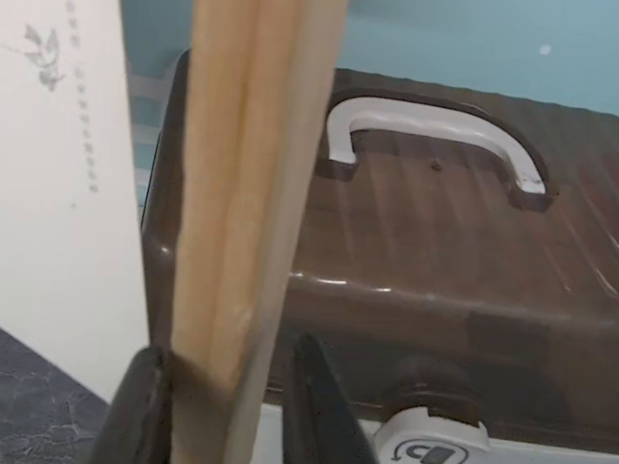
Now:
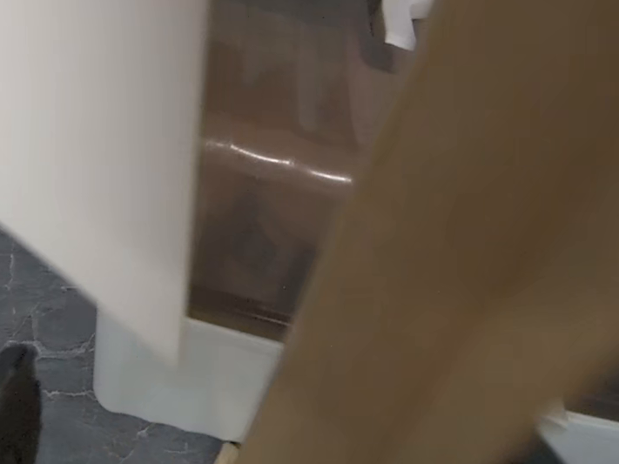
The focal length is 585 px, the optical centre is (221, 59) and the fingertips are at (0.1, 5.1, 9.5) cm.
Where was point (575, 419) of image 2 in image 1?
[496, 444]
